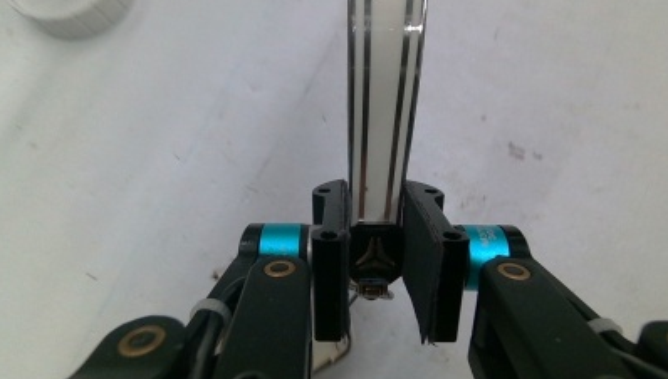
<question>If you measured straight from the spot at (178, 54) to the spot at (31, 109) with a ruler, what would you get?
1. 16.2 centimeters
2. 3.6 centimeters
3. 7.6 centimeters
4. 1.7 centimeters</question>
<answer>3</answer>
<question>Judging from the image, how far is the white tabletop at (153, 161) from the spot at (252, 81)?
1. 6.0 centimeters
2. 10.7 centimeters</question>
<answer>1</answer>
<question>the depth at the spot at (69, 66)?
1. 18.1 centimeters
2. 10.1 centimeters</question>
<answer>1</answer>
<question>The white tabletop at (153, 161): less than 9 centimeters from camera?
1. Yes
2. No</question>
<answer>2</answer>
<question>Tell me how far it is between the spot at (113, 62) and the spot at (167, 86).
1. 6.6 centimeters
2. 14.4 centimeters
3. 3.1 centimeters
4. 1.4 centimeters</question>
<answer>3</answer>
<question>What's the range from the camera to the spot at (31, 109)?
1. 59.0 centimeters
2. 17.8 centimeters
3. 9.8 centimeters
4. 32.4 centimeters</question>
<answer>2</answer>
